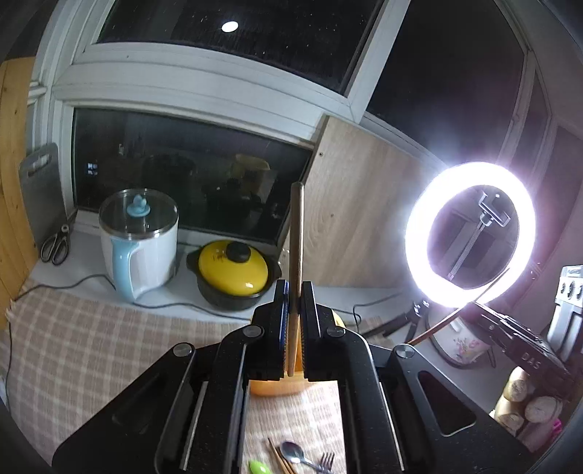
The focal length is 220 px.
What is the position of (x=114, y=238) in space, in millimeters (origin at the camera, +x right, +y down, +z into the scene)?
(-287, 13, 279)

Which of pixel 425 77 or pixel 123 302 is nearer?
pixel 123 302

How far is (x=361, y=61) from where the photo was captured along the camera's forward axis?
36.7 centimetres

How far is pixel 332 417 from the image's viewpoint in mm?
295

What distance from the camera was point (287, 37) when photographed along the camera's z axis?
0.325 metres

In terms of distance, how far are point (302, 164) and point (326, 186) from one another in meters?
0.102

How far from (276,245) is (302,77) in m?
0.442

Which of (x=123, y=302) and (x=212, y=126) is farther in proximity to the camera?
(x=212, y=126)

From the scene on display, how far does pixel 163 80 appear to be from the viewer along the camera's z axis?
11.59 inches

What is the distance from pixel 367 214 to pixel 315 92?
315mm

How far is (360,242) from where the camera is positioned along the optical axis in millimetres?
575

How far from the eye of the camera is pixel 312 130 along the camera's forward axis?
42.9cm

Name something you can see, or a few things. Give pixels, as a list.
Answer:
- checked tabletop [92,350]
- fork [326,460]
- metal spoon [293,451]
- brown wooden chopstick [295,255]

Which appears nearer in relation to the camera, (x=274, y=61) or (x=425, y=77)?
(x=274, y=61)

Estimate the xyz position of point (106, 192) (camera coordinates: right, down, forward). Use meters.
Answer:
(-0.486, -0.100, 0.431)

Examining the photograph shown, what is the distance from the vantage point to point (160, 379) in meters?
0.050

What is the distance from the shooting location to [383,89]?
1.454 feet

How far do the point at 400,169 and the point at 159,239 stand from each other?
55.4cm
